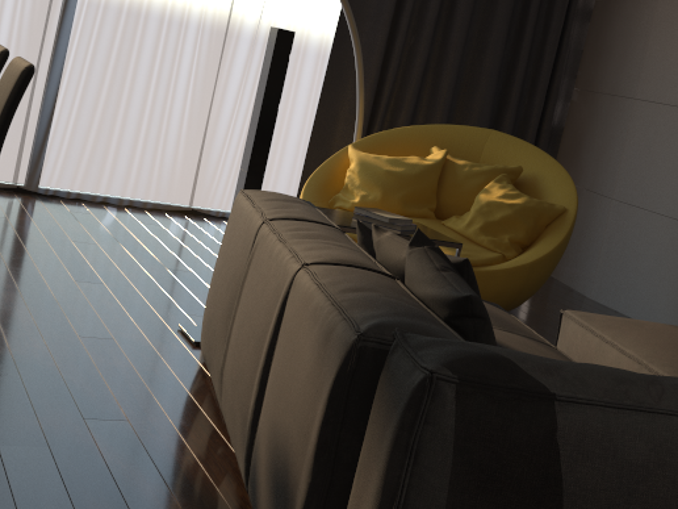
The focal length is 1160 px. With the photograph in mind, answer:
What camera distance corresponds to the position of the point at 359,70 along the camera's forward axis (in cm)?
693

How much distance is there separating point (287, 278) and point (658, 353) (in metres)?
1.70

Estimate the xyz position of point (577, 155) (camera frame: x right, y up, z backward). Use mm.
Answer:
(1735, 713, -8307)

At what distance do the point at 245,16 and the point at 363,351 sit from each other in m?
5.63

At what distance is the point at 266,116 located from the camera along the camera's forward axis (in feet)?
15.2

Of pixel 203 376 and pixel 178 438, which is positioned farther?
pixel 203 376

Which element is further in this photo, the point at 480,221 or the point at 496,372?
the point at 480,221

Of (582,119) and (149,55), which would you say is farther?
(582,119)

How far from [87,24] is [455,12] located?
242 centimetres

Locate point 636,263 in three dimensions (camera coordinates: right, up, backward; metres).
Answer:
(1.91, -0.07, -7.33)

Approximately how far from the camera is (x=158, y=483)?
324cm

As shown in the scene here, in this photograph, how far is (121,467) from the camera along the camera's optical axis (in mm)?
3304

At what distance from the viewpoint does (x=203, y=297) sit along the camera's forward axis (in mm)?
5518

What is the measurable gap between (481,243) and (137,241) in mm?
1912

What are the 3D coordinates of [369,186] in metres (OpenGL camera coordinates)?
(0.17, 0.37, -6.32)

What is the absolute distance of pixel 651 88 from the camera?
739cm

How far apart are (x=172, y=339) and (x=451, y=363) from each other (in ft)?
8.77

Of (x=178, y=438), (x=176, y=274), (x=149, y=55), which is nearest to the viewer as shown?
(x=178, y=438)

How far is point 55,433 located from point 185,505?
1.80 ft

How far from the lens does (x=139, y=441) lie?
3528 millimetres

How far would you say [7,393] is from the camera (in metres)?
3.73

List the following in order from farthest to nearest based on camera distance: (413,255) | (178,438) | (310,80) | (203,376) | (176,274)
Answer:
(310,80), (176,274), (203,376), (178,438), (413,255)

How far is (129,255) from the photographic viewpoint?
6.14 metres
